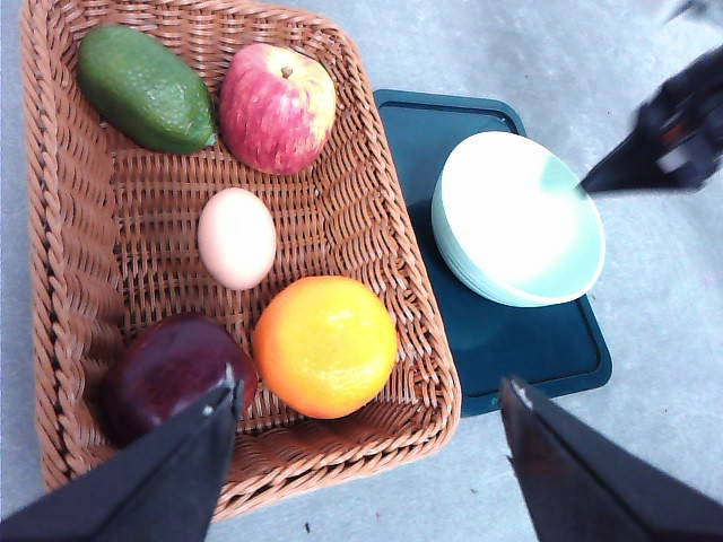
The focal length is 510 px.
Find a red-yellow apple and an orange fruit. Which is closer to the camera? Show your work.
Red-yellow apple: at (277, 107), depth ≈ 29.5 cm
Orange fruit: at (324, 335), depth ≈ 25.8 cm
Depths: 25.8 < 29.5
Answer: orange fruit
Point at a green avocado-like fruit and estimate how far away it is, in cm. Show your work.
Position in the image: (141, 87)
Edges: (117, 127), (177, 56)
Size in the image = √((177 − 117)² + (127 − 56)²) = 93 px
Real size ≈ 5.4 cm
Distance = focal length × real size / size in the image = 510 × 5.4 / 93 = 29.6 cm
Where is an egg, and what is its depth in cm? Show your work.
Position in the image: (237, 232)
Edges: (237, 189), (237, 289)
Size in the image = 289 − 189 = 100 px
Real size ≈ 5.9 cm
Distance = focal length × real size / size in the image = 510 × 5.9 / 100 = 30.1 cm
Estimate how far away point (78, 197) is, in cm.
26.2
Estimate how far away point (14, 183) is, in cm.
29.5
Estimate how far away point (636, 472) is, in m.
0.083
